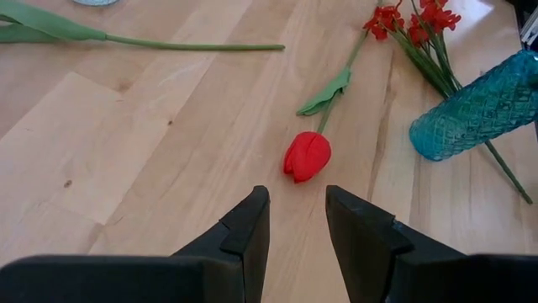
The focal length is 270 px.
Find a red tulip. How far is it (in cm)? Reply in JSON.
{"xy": [307, 157], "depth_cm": 22.5}
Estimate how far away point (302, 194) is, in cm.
24.0
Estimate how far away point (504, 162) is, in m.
0.321
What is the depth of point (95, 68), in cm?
23.4
